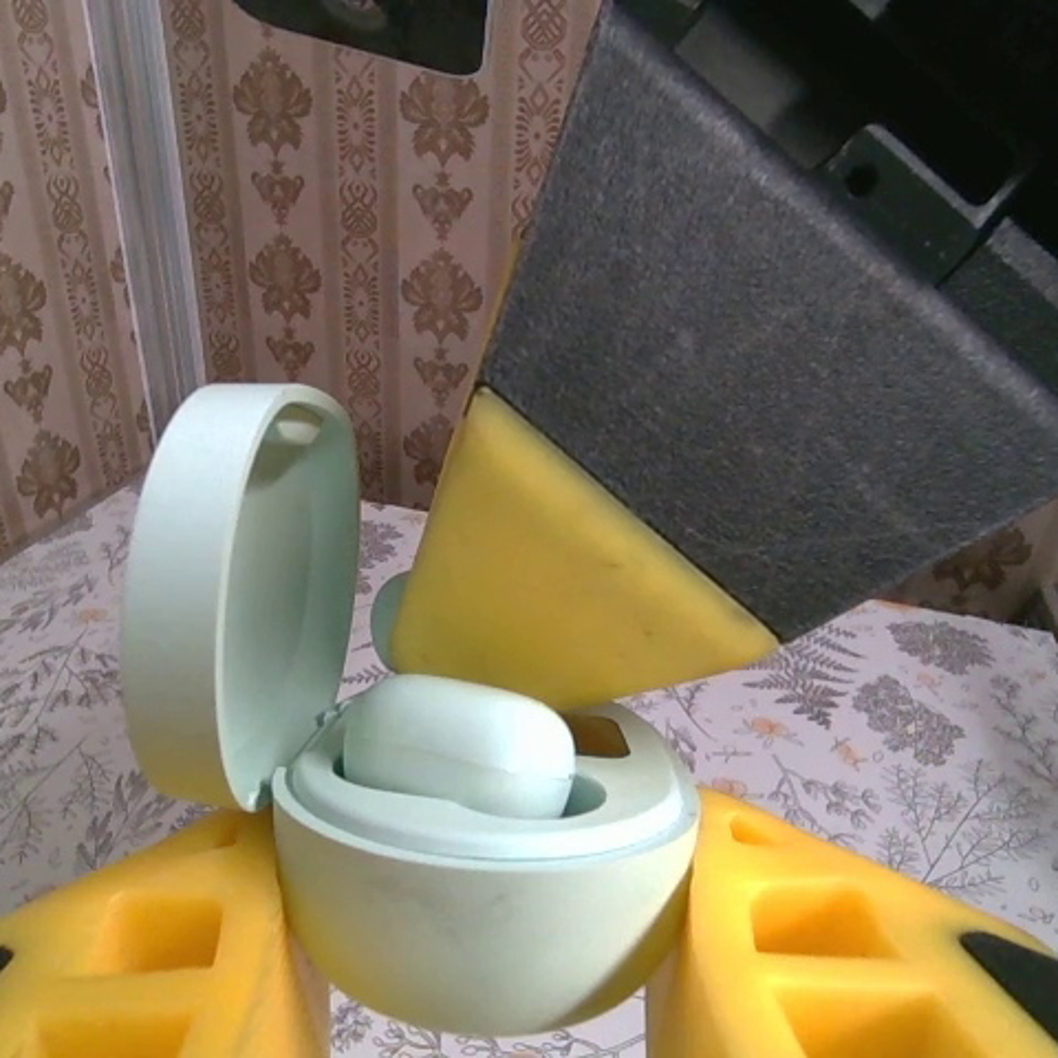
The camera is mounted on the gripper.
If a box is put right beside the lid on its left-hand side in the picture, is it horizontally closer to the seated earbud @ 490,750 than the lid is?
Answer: no
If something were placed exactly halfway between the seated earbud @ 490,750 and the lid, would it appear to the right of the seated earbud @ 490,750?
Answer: no
